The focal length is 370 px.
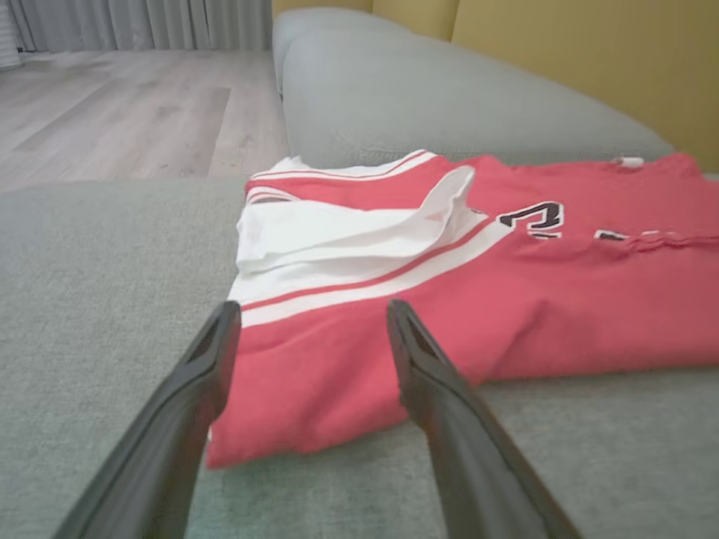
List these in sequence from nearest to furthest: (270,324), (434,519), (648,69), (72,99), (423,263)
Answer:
1. (434,519)
2. (270,324)
3. (423,263)
4. (648,69)
5. (72,99)

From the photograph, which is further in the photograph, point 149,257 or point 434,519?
point 149,257

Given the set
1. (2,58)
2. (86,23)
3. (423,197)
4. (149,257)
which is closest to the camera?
(149,257)

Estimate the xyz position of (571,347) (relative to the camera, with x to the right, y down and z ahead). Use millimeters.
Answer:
(79, 30, 146)

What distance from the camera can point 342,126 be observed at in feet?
1.751

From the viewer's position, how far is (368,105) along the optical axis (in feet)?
1.852

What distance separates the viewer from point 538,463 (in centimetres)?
12.5

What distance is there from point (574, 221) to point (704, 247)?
7.3cm

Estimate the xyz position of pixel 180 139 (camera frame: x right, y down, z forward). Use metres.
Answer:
(-0.678, -0.497, 1.332)

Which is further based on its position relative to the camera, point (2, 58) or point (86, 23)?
point (86, 23)

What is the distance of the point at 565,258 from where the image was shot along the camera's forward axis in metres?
0.198

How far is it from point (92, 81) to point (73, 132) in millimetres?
934

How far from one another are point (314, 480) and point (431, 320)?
7.3 cm

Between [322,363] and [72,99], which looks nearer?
[322,363]

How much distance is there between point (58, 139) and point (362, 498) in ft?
5.551

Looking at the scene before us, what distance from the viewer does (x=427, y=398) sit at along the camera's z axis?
7.9 centimetres

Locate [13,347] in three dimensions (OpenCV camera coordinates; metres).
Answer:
(-0.149, 0.034, 0.136)

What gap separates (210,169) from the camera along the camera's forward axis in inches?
44.91

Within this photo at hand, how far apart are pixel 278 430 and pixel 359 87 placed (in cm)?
63.6

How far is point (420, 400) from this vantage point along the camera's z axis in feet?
0.271

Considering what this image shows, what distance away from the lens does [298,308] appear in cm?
14.4

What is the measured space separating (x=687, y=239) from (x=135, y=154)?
4.625 feet

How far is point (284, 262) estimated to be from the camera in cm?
16.4
